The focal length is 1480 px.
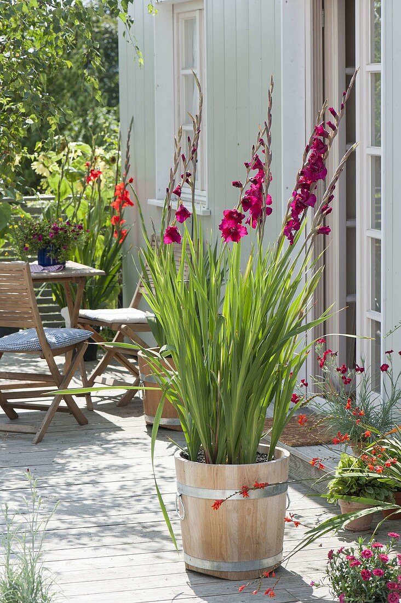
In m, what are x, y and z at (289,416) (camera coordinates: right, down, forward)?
(0.32, 0.41, 5.26)

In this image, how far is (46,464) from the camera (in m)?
7.87

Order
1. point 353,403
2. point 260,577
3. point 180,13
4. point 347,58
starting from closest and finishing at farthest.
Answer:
point 260,577, point 353,403, point 347,58, point 180,13

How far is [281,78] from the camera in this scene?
27.4 feet

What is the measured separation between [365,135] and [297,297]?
93.4 inches

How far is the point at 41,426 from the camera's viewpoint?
858cm

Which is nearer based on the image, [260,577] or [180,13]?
[260,577]

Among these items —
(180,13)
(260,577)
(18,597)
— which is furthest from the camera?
(180,13)

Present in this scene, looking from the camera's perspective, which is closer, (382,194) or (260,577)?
(260,577)

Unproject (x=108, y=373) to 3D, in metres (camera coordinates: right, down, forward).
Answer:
(-0.72, 0.57, 11.69)

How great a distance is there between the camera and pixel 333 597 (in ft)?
16.5

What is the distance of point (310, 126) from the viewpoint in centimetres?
836

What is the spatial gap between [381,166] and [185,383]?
225 centimetres

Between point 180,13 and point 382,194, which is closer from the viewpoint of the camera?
point 382,194

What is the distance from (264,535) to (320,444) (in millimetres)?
2192

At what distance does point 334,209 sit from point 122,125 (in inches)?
241

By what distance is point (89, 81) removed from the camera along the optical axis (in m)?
9.88

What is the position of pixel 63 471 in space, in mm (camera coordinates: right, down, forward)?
(-710, 877, 7664)

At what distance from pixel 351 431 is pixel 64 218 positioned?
315 inches

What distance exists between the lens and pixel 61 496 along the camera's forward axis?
6954 millimetres

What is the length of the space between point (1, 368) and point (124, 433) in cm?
341

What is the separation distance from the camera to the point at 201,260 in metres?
5.22

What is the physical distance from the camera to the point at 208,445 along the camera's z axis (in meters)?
5.34
